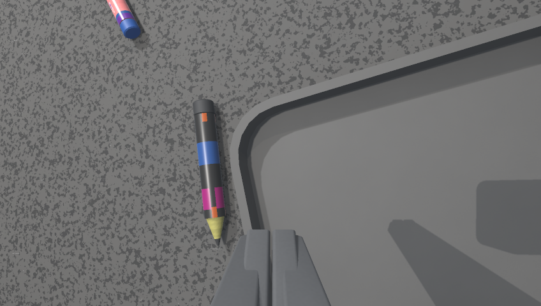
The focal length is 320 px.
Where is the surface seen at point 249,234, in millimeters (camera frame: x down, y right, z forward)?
(22, -6, 87)

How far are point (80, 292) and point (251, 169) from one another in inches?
8.49

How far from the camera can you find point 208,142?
26.1 cm

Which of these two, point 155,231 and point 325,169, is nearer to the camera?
point 325,169

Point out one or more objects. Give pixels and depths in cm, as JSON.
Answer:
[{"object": "marker", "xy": [209, 166], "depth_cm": 25.9}, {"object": "tray", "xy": [408, 174], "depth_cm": 22.6}]

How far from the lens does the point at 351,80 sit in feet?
0.74

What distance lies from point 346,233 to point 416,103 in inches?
4.23

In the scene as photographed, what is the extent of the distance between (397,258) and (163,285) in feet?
0.66

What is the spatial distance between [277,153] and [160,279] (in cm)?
15.7

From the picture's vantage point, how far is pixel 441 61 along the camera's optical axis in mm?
220

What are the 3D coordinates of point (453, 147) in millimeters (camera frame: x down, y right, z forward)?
(-4, 127, 219)

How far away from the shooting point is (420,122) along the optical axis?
0.742 feet

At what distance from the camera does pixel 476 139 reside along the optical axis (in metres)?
0.21

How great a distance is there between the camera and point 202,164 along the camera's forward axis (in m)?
0.26

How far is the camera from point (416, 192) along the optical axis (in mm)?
224

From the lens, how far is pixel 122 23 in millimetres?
298

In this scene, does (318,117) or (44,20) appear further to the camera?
(44,20)
